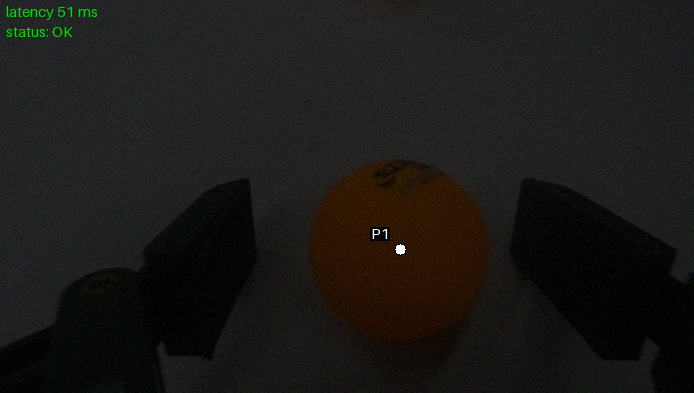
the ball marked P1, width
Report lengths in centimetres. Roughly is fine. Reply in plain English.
Something like 4 cm.

